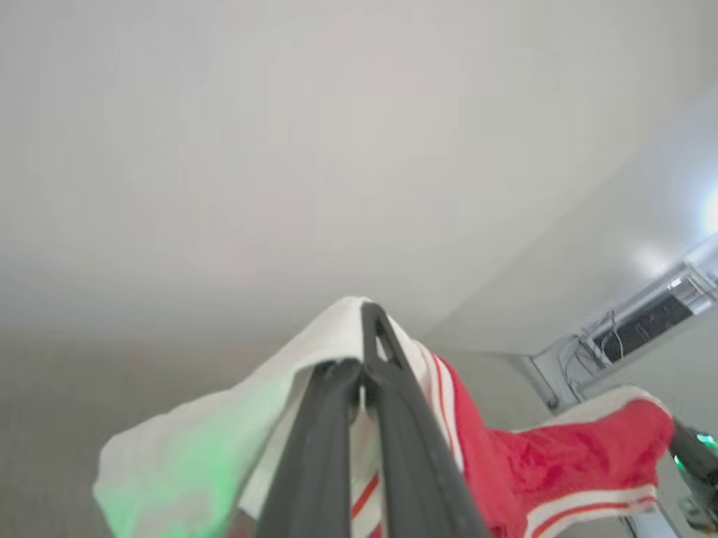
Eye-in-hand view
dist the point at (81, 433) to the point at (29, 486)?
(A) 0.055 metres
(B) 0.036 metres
B
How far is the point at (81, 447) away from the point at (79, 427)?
0.013 metres.
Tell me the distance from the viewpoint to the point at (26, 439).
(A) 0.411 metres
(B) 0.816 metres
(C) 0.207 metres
C
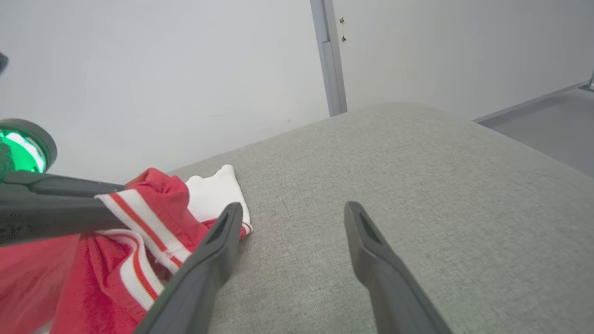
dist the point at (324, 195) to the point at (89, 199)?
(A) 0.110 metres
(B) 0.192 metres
B
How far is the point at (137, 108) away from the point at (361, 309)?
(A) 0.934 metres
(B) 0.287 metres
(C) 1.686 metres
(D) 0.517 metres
D
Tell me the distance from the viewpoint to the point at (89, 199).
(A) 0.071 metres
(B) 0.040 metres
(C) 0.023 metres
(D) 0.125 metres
D
